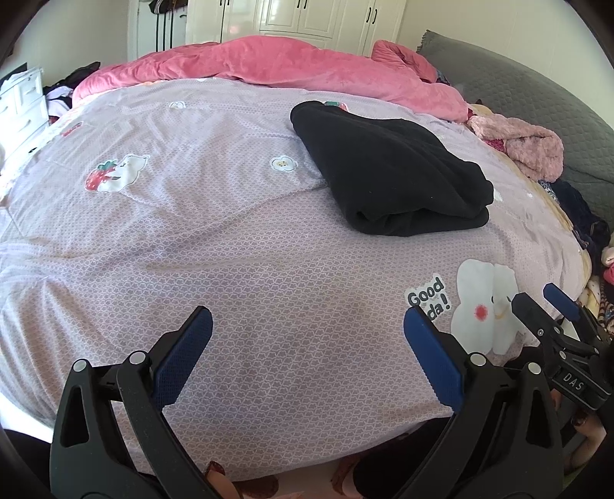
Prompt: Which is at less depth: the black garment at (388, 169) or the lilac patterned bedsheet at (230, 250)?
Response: the lilac patterned bedsheet

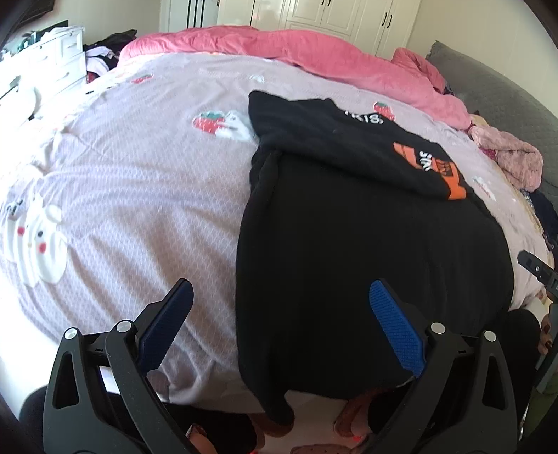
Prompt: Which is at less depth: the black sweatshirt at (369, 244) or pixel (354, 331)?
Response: pixel (354, 331)

